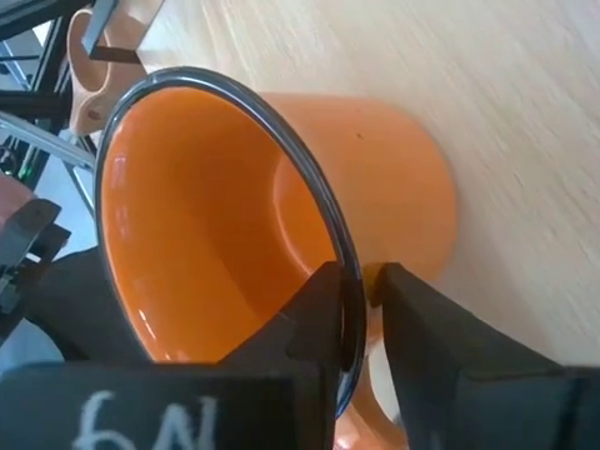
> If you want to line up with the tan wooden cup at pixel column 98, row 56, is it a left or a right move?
I'd say left.
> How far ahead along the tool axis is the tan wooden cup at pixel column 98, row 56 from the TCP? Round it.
Roughly 7 inches ahead of the tips.
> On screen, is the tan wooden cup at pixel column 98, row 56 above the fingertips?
Yes.
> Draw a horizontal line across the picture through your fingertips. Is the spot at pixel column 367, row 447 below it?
Yes.
